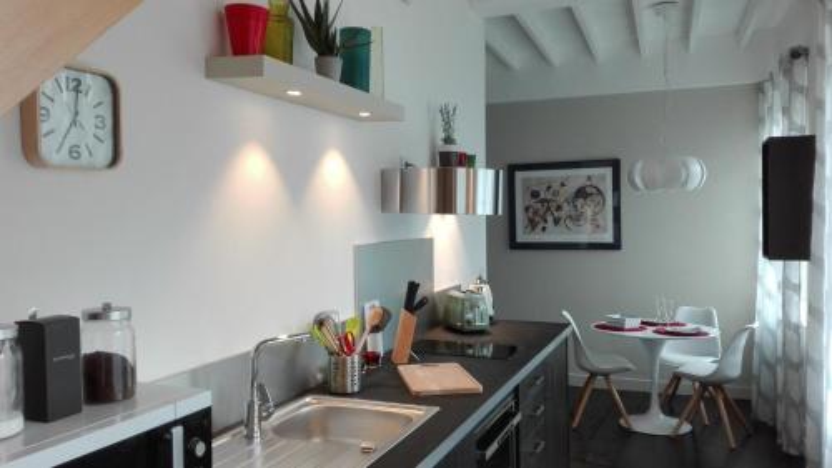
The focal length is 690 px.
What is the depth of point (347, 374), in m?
2.26
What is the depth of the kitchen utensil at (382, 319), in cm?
285.7
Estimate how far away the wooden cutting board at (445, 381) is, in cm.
236.4
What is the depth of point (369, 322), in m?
2.74
